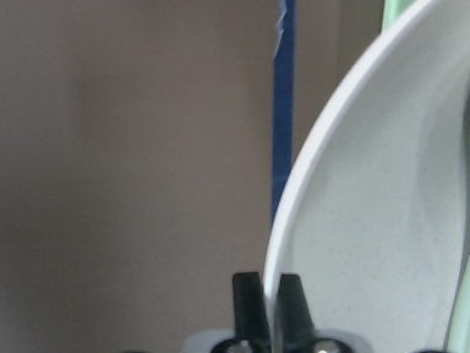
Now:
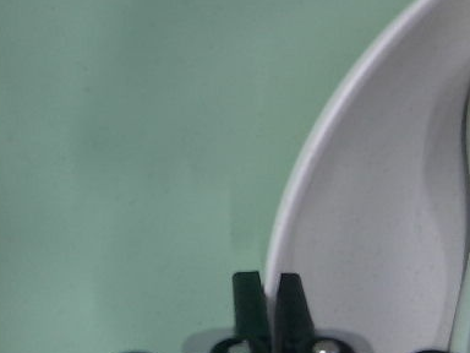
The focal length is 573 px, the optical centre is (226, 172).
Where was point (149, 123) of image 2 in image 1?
out of view
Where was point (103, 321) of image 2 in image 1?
out of view
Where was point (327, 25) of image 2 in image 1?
out of view
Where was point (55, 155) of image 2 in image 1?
out of view
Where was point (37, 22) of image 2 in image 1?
out of view
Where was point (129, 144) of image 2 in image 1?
out of view
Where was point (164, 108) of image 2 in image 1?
out of view
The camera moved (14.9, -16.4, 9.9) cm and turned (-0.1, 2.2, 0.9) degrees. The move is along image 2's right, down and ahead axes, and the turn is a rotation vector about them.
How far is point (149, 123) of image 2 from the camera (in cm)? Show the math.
Match in image 1: out of view, so can't triangulate
Depth ≈ 15.6 cm
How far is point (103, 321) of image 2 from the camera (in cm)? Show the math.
Match in image 1: out of view, so can't triangulate
Depth ≈ 16.8 cm
